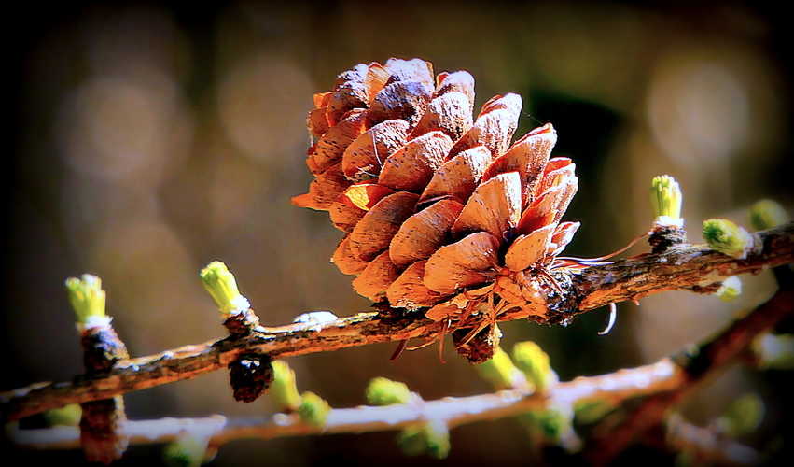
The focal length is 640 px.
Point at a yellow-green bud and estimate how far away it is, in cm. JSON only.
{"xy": [223, 288], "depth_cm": 6.3}
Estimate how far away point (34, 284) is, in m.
0.117
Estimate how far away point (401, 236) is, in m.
0.053
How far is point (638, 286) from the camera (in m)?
0.057
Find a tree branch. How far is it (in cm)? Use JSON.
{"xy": [379, 415], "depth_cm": 8.5}
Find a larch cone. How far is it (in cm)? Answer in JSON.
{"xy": [438, 192], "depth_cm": 5.3}
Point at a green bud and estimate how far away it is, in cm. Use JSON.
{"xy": [425, 439], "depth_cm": 8.5}
